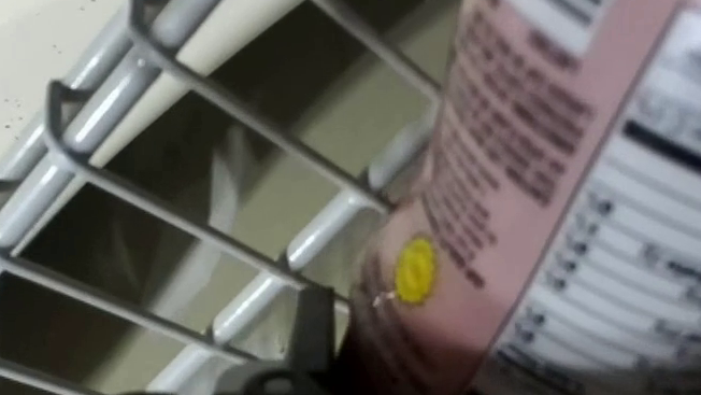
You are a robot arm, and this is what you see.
Estimate, in the real 3D scene, the distance from the point at (490,169) to the bottle located at (618,179).
0.018 m or so.
Checking: how far is the bottle located at (618,179) from my camera right now?
It's about 0.093 m away.
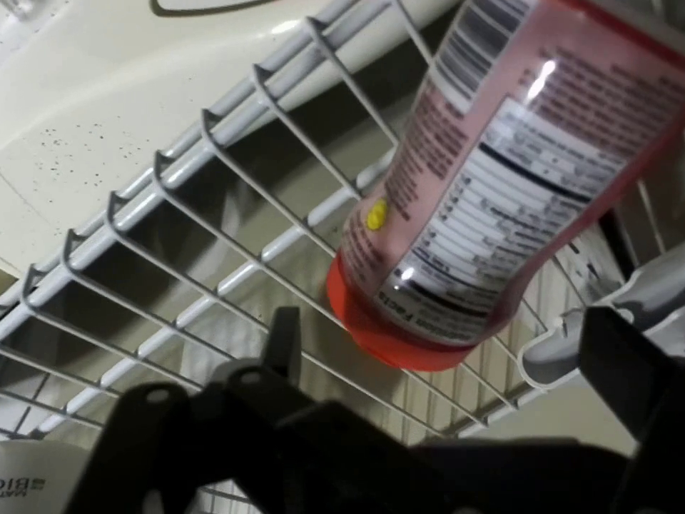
Estimate, in the real 3D scene, the distance from the red bottle located at (499,185) to the point at (616,101).
0.034 m or so.
Checking: how far is the red bottle located at (499,185) from my camera right now?
It's about 0.143 m away.
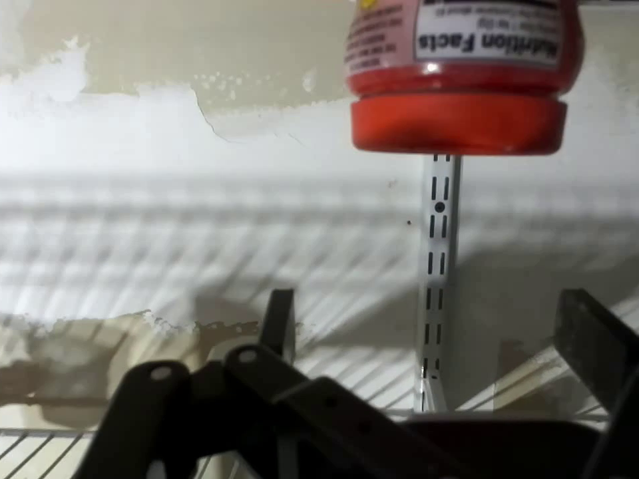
Estimate, in the real 3D scene, the distance from the red cap located at (458,124) to the label located at (485,30).
0.023 m or so.
Checking: how far is the red cap located at (458,124) from my camera right now?
It's about 0.124 m away.
